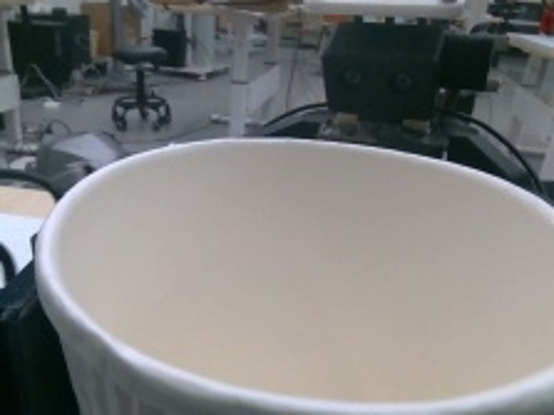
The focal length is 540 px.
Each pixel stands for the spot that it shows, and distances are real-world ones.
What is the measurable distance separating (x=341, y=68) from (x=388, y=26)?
2.1cm

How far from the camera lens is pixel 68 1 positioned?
408.4cm

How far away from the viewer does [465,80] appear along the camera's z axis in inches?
7.62

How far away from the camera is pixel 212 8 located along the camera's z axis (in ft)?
7.933

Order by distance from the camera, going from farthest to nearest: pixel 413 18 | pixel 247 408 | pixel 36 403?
pixel 413 18 > pixel 36 403 > pixel 247 408

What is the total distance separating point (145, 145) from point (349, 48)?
2.819m

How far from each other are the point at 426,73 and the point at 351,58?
0.083ft

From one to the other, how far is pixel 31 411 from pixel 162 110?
3.479 metres

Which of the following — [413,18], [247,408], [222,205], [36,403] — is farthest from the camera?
[413,18]

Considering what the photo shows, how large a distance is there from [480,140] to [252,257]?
13.3 cm

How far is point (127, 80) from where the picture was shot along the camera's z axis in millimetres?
4016

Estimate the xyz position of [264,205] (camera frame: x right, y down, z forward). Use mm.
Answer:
(-2, 0, 96)

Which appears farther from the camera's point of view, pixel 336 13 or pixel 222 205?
pixel 336 13

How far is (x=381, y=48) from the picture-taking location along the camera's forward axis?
186 mm

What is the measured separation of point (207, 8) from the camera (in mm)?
2428

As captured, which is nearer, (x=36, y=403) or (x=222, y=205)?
(x=36, y=403)

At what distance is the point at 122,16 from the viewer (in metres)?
4.073

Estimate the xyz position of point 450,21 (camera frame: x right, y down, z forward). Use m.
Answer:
(0.056, -0.060, 0.181)

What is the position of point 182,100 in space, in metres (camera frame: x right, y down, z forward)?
(-0.669, -0.747, 3.827)

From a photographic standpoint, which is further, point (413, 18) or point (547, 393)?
point (413, 18)

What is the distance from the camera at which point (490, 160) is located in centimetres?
19.0

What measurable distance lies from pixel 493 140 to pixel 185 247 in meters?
0.149

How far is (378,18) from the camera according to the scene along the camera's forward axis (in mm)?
189
